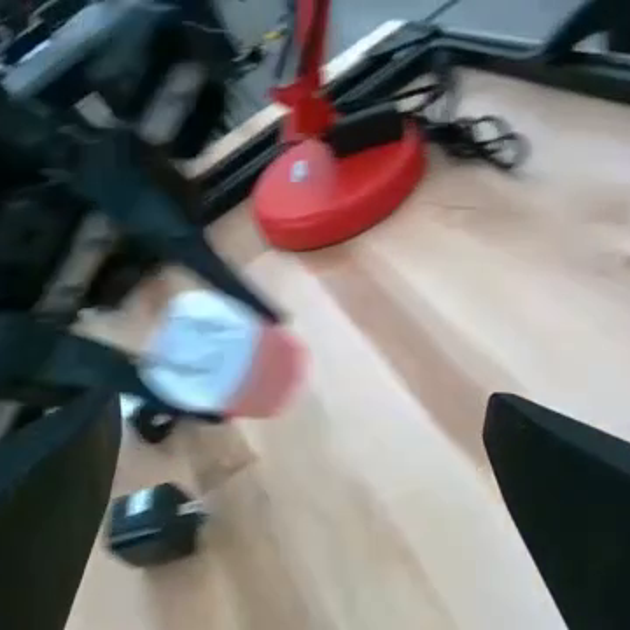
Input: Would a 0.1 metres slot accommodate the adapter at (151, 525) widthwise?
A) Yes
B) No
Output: A)
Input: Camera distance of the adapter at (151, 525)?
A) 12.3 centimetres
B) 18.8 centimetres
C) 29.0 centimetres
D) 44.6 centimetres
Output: C)
